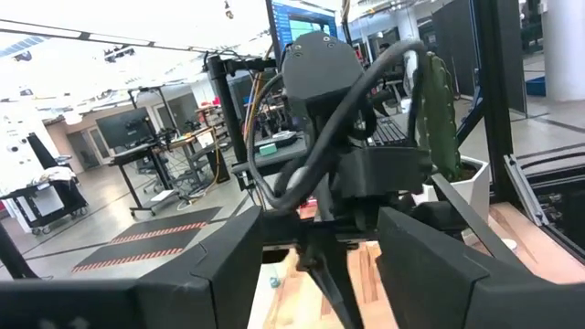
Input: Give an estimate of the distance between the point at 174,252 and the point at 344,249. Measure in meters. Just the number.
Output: 2.92
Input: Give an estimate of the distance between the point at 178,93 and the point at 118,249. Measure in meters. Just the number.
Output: 2.80
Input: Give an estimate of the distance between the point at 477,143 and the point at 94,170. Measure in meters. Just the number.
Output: 5.89
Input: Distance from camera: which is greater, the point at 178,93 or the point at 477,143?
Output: point at 178,93
